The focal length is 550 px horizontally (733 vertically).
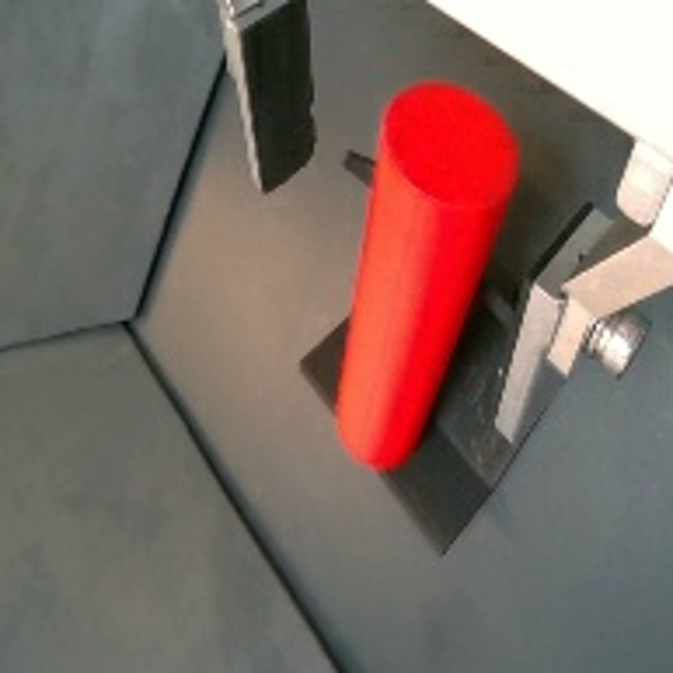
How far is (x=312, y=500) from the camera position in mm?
379

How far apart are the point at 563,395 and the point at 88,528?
1.125 feet

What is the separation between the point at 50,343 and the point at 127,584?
7.25 inches

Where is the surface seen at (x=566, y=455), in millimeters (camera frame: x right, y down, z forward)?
(122, 47, 280)

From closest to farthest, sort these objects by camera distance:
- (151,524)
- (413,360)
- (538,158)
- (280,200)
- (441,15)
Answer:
(413,360)
(538,158)
(441,15)
(280,200)
(151,524)

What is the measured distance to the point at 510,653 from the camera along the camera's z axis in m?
0.30

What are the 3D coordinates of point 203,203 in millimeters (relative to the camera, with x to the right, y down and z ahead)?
(-101, -76, 427)

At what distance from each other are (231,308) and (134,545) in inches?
5.91

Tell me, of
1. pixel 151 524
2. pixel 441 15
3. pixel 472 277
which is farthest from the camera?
pixel 151 524

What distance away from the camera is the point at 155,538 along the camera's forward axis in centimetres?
40.4

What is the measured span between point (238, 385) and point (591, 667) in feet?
0.89

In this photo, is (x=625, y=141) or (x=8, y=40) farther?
(x=8, y=40)

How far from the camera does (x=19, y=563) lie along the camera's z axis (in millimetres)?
404

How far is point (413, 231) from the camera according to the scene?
19.0 cm

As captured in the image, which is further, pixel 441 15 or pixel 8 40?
pixel 8 40

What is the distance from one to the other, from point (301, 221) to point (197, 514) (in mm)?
182

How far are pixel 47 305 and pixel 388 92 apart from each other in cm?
31.8

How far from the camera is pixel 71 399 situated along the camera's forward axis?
1.499 ft

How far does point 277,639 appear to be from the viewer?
0.37 meters

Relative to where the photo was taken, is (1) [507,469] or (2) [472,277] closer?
(2) [472,277]

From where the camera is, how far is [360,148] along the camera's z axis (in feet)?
1.14

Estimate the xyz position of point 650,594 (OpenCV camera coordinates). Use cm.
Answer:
(15.7, 9.7, 25.8)

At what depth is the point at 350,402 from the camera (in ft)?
0.90
